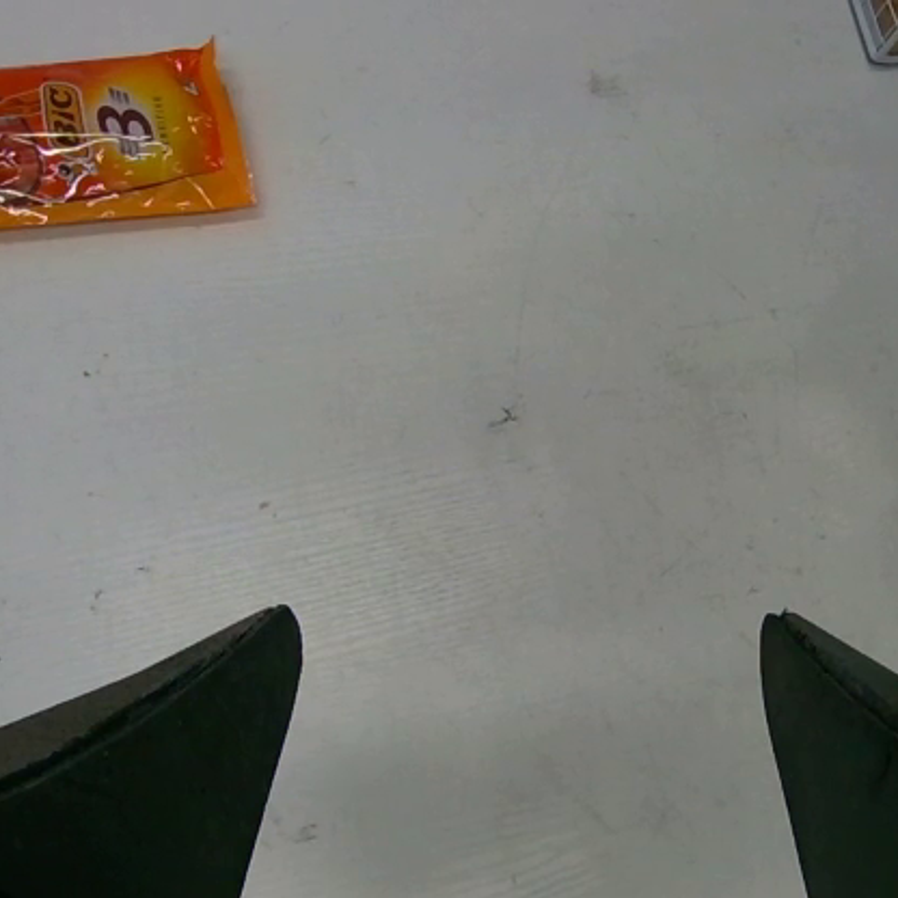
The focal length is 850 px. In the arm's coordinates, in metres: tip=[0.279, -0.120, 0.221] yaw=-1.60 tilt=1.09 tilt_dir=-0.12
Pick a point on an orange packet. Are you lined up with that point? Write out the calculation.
Orange packet: at (117, 139)
Spot straight below the gripper: (462, 664)
Offset right in the picture ≈ -0.147 m
Offset up in the picture ≈ 0.203 m
Picture right, in the arm's axes = (cos(yaw), sin(yaw)) = (cos(-1.60), sin(-1.60)) = (-0.029, -1.000)
Picture up, in the arm's axes = (-sin(yaw), cos(yaw)) = (1.000, -0.029)
Move = offset right × picture right + offset up × picture up = -0.147 × (-0.029, -1.000) + 0.203 × (1.000, -0.029) = (0.207, 0.141) m
New position = tip + move = (0.279, -0.120) + (0.207, 0.141) = (0.486, 0.021) m
Length of the move = √(0.207² + 0.141²) = 0.250 m
Lined up (within 0.02 m)? 0.250 ≥ 0.02, so no
